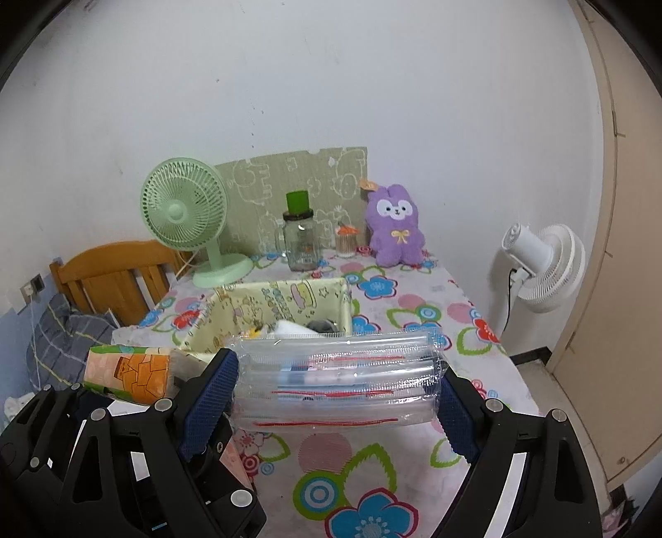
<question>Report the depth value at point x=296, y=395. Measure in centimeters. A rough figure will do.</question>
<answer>around 10 centimeters</answer>
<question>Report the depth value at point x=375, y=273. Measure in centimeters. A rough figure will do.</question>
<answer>around 57 centimeters</answer>
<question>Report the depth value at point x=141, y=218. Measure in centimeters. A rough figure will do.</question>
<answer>around 65 centimeters</answer>
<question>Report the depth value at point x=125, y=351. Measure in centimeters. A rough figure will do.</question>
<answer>around 9 centimeters</answer>
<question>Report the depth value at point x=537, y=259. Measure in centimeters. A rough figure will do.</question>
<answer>around 54 centimeters</answer>
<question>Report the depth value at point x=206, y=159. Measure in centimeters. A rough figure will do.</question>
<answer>around 59 centimeters</answer>
